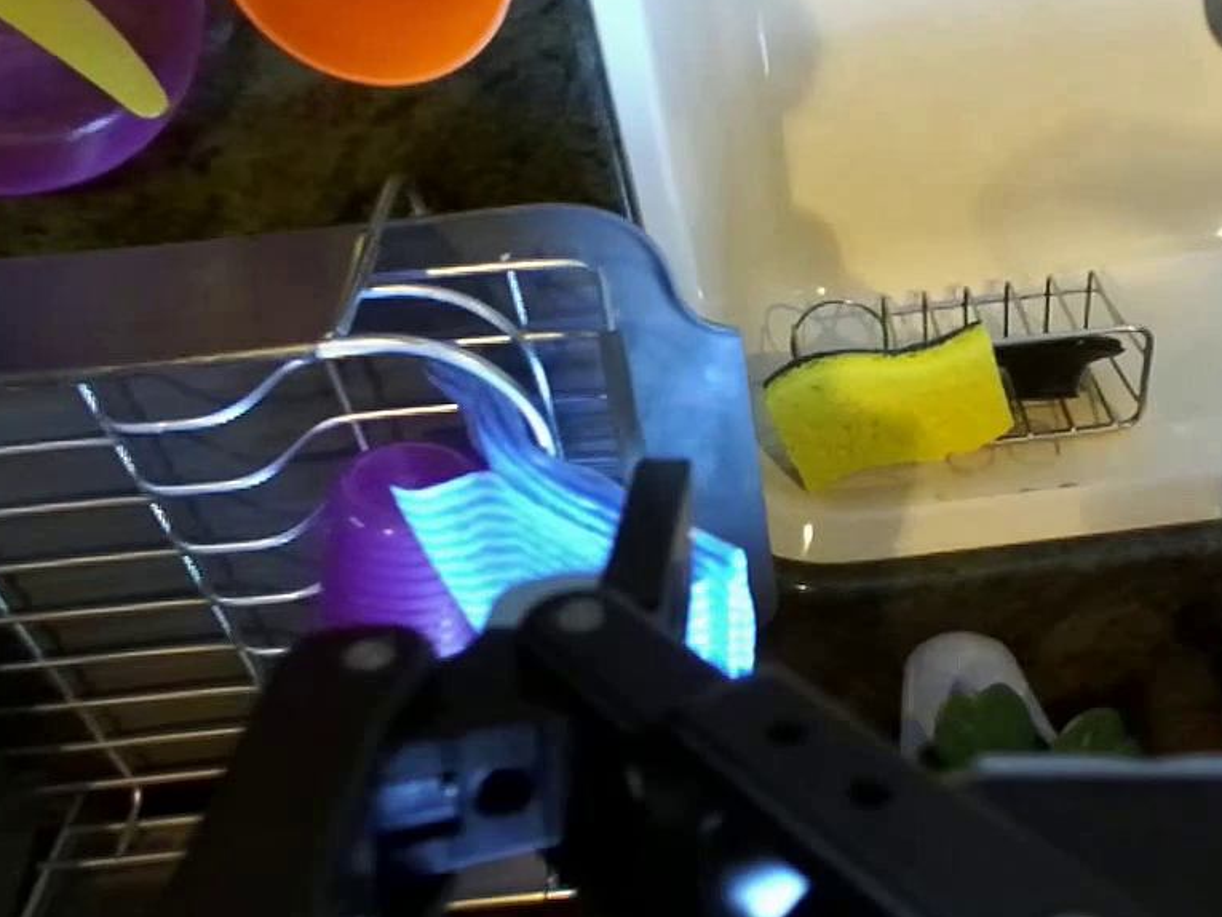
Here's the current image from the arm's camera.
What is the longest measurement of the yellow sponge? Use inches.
4.6 inches or so.
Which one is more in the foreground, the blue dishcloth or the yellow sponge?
The blue dishcloth is nearer the lens.
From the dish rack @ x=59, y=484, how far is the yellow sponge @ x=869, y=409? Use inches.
Somewhere around 13.9 inches.
